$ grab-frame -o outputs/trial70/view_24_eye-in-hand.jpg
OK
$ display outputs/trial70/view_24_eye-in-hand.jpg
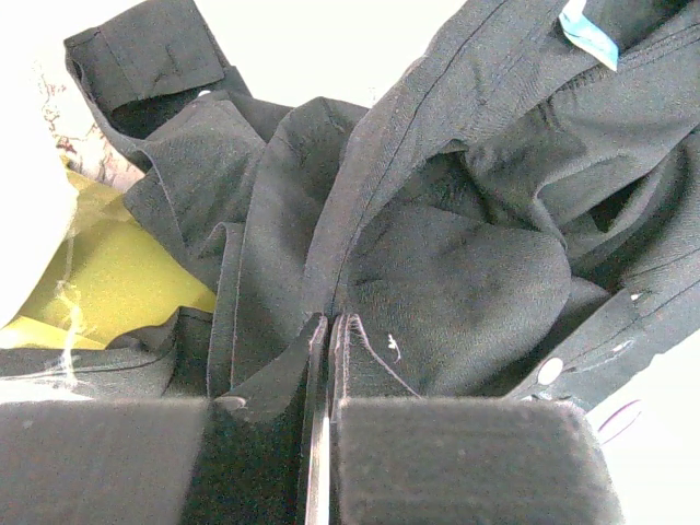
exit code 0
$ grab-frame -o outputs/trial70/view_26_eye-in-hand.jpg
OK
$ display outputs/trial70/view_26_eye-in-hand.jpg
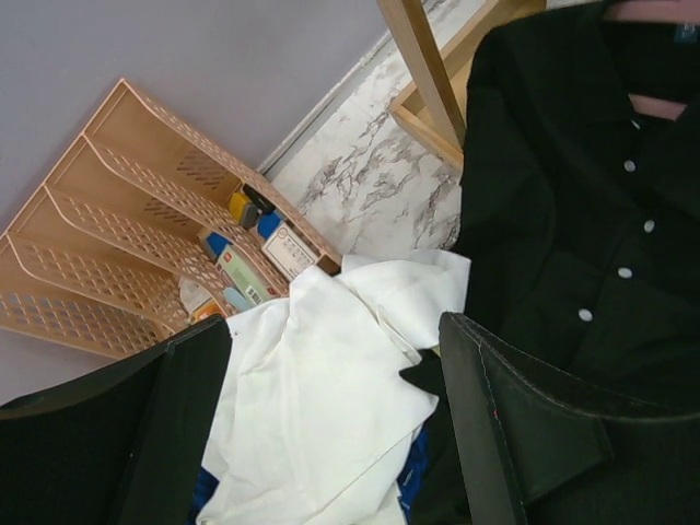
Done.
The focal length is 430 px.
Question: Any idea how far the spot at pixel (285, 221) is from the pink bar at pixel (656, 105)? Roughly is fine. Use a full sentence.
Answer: Measured point to point, the spot at pixel (285, 221) and the pink bar at pixel (656, 105) are 478 millimetres apart.

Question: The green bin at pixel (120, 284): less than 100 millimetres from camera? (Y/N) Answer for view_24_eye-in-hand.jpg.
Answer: N.

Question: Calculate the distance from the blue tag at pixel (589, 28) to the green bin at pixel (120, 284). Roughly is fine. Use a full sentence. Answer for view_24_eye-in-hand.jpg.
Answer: The vector from the blue tag at pixel (589, 28) to the green bin at pixel (120, 284) has a length of 239 millimetres.

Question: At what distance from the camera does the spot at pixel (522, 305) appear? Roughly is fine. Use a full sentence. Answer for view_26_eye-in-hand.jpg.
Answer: From the lens, the spot at pixel (522, 305) is about 446 millimetres away.

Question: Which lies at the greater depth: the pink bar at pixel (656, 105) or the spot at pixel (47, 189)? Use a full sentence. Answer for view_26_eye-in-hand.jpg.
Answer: Checking the pink bar at pixel (656, 105) against the spot at pixel (47, 189), the farther from the camera turns out to be the spot at pixel (47, 189).

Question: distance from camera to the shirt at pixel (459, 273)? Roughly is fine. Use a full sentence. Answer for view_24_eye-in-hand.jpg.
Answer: From the lens, the shirt at pixel (459, 273) is about 214 millimetres away.

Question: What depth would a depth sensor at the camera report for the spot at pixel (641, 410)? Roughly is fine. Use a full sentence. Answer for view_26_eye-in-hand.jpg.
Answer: Measured from the camera, the spot at pixel (641, 410) is 64 millimetres away.

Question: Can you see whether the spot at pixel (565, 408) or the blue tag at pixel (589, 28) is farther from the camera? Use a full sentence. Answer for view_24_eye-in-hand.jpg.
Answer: Of the spot at pixel (565, 408) and the blue tag at pixel (589, 28), the more remote from the camera is the blue tag at pixel (589, 28).

